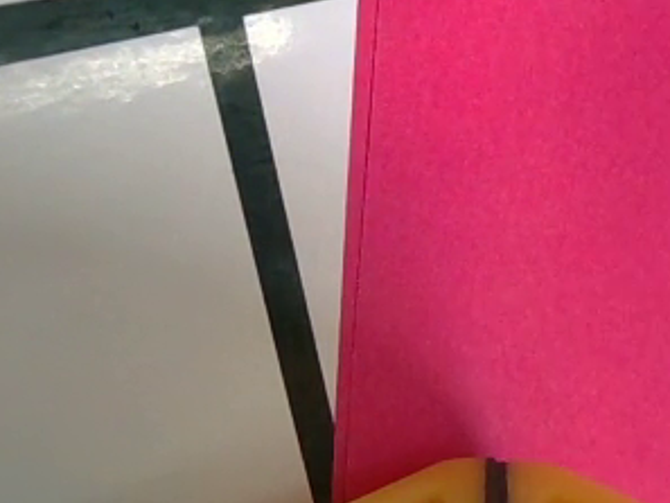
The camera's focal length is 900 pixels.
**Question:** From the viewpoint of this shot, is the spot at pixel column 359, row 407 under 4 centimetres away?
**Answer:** No.

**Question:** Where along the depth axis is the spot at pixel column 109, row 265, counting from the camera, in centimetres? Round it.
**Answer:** 7 centimetres.

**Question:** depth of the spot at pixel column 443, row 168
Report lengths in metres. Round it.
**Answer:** 0.09 metres.

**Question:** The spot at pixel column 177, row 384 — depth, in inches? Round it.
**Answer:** 3 inches.

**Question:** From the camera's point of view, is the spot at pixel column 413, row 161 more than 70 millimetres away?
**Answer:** Yes.

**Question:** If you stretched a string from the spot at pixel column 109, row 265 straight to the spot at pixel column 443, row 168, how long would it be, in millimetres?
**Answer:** 34 millimetres.

